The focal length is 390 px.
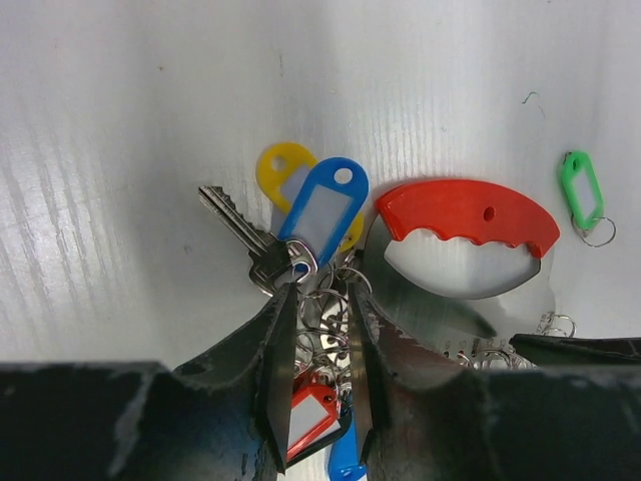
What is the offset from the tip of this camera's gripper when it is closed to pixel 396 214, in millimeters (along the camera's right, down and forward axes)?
(30, -29, 8)

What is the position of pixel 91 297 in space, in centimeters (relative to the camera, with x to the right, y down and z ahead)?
(-7.5, 1.8, 12.3)

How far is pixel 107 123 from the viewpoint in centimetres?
11.5

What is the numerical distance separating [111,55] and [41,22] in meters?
0.017

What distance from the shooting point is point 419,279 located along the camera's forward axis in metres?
0.178

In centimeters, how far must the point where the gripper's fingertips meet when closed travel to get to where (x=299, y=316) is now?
1.4

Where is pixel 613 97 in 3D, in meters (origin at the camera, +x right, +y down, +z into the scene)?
(0.153, -0.076, 0.206)

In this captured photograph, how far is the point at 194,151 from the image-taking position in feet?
0.415

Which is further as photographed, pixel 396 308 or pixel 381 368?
pixel 396 308

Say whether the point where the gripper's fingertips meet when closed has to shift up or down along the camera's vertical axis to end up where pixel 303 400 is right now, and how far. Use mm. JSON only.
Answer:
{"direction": "down", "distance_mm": 45}

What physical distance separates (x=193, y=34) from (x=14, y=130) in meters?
0.057

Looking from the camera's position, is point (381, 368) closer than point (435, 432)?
No

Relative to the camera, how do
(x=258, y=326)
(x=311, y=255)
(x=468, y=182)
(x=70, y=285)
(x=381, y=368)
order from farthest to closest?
(x=468, y=182)
(x=311, y=255)
(x=70, y=285)
(x=258, y=326)
(x=381, y=368)

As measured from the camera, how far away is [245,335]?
0.303ft

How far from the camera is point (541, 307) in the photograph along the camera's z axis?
221mm

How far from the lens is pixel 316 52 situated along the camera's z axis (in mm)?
135

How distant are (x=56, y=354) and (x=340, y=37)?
142 mm

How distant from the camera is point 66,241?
0.117 m

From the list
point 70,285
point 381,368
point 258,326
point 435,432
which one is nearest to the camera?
point 435,432

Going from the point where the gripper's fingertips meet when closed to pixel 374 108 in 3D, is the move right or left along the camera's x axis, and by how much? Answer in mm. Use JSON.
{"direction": "right", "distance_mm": 20}

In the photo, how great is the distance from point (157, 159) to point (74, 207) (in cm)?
2.8

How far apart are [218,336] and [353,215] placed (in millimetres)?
67

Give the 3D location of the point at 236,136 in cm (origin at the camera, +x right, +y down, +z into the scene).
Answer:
(-3.0, -3.4, 13.1)

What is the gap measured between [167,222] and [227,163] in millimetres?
28

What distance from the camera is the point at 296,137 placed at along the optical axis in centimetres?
13.9

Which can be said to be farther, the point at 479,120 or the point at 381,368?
the point at 479,120

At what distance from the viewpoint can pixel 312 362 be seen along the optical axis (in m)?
0.157
